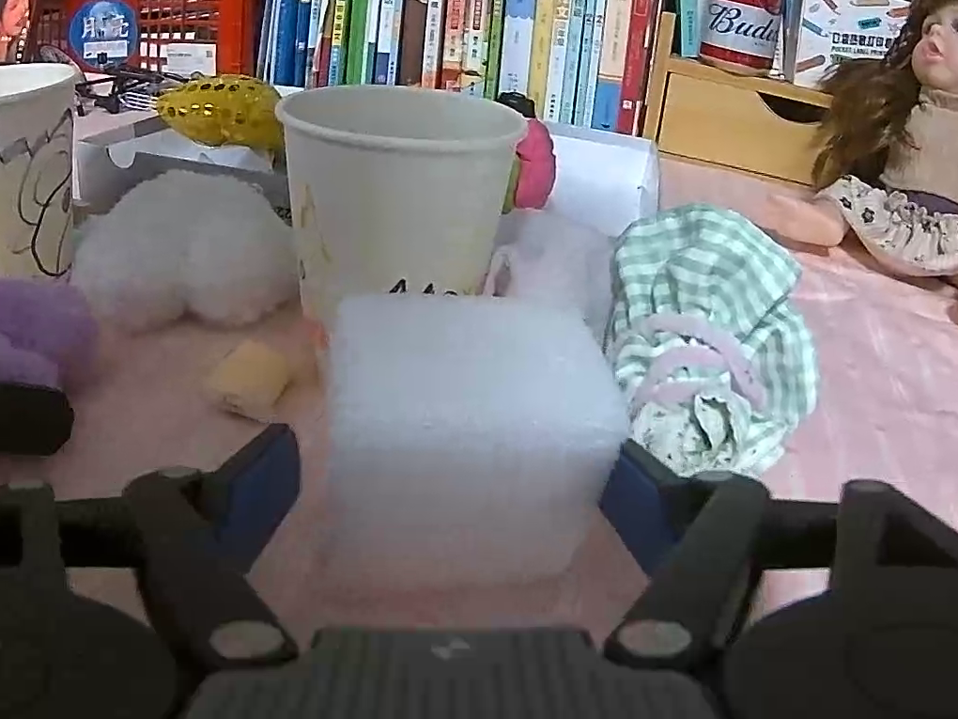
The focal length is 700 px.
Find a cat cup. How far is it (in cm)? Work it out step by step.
Position in the image: (401, 194)
Edge pixels: (293, 214), (513, 184)
Span in the image = sqrt((513 - 293)**2 + (214 - 184)**2) = 222 px
Actual span ~ 6.4 cm
Depth = focal length * actual span / span in the image = 700 * 6.4 / 222 = 20.2 cm
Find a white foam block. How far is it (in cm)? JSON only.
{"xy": [471, 414], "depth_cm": 12.1}
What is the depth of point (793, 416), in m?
0.20
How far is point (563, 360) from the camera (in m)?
0.14
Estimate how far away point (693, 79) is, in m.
0.55
